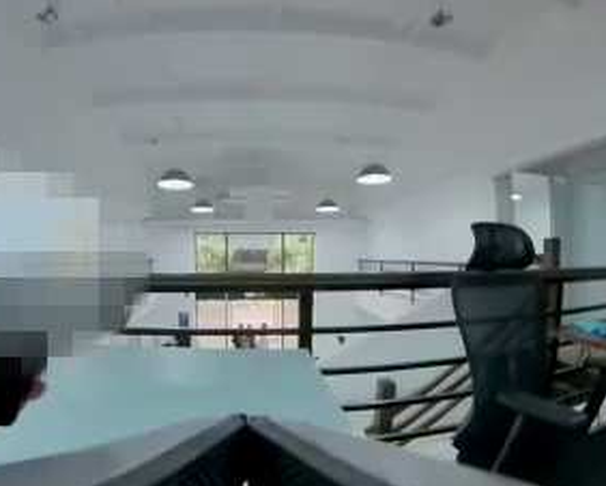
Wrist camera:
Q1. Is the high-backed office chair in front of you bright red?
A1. No, the office chair is black.

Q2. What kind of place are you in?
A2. I am on the upper level of a large, bright indoor space with white walls and a high ceiling.

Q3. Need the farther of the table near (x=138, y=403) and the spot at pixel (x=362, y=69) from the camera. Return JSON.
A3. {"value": "spot at pixel (x=362, y=69)"}

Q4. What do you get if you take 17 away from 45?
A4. Taking 17 away from 45 leaves 28.

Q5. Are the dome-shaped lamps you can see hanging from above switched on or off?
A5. Switched on

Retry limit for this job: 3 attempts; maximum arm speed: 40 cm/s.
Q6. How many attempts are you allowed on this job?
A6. 3 attempts

